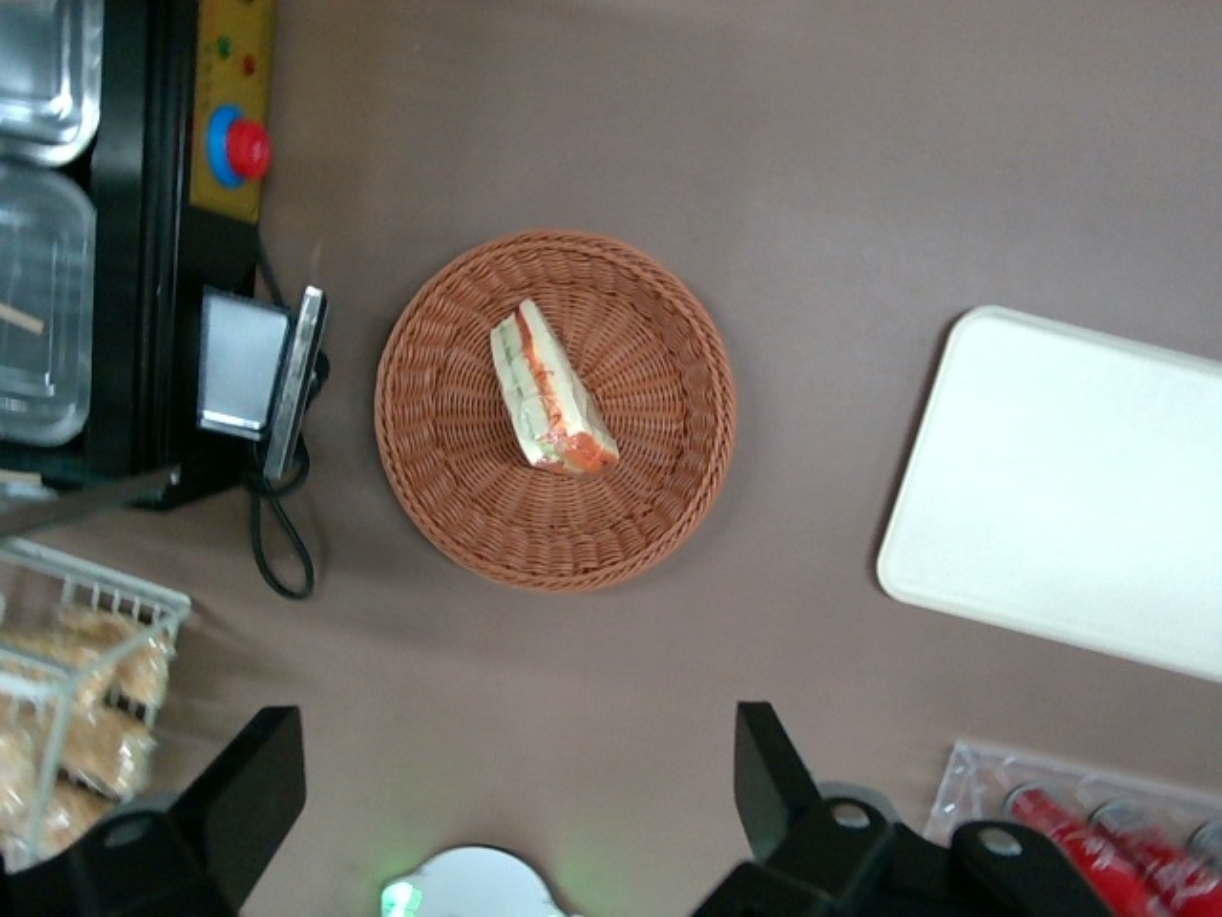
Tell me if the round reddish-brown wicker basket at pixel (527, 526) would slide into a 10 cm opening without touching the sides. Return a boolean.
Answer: False
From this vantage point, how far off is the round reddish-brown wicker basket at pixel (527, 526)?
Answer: 65.6 cm
